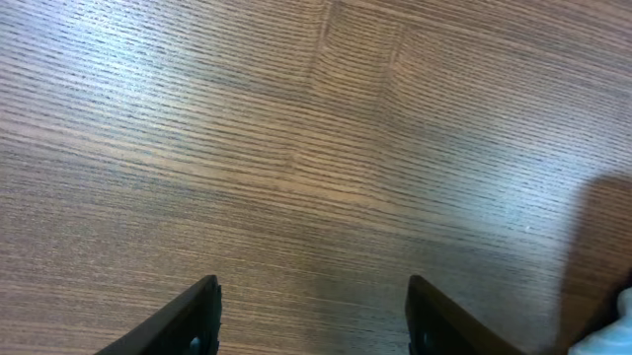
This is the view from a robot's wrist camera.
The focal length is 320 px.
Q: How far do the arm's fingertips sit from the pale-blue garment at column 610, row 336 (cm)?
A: approx. 21.3 cm
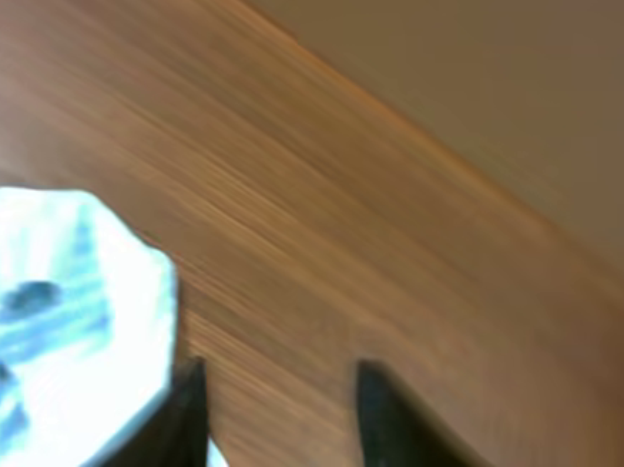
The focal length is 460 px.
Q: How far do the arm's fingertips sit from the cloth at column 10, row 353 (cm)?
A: approx. 19.9 cm
